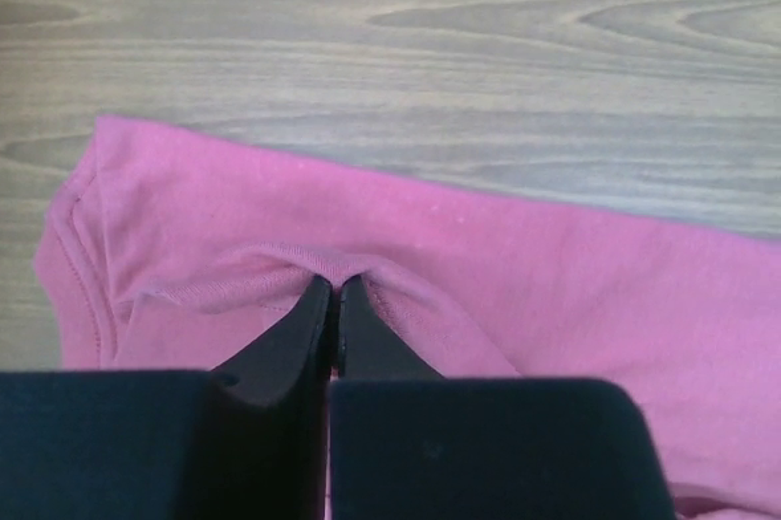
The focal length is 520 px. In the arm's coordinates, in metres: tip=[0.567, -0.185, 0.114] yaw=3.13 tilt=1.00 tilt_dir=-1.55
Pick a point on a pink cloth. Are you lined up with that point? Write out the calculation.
Pink cloth: pixel (184, 239)
Going straight down, the gripper lands at: (357, 284)
Error right in the picture ≈ -0.079 m
Error up in the picture ≈ 0.021 m
Picture right, in the arm's axes = (cos(yaw), sin(yaw)) = (cos(3.13), sin(3.13)) = (-1.000, 0.012)
Picture up, in the arm's axes = (-sin(yaw), cos(yaw)) = (-0.012, -1.000)
Move = error right × picture right + error up × picture up = -0.079 × (-1.000, 0.012) + 0.021 × (-0.012, -1.000) = (0.079, -0.022) m
Goal = tip + move = (0.567, -0.185) + (0.079, -0.022) = (0.646, -0.207) m
Length of the move = √(0.079² + (-0.022)²) = 0.082 m
Lined up (within 0.02 m)? 0.082 ≥ 0.02, so no
